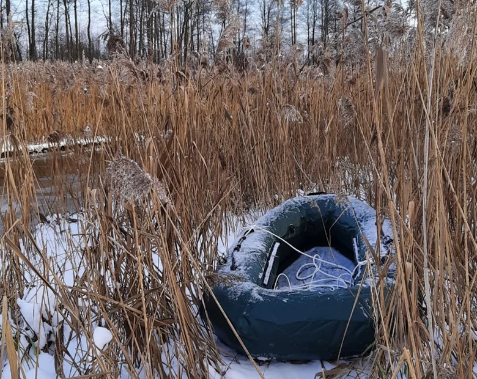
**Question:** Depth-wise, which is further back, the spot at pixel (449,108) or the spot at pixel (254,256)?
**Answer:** The spot at pixel (254,256) is further away.

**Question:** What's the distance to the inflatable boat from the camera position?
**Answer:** It's roughly 12.4 feet from the lens.

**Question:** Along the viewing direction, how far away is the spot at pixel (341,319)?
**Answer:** I'd say 12.0 feet.

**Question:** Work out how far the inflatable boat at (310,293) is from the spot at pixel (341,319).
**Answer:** 0.9 feet

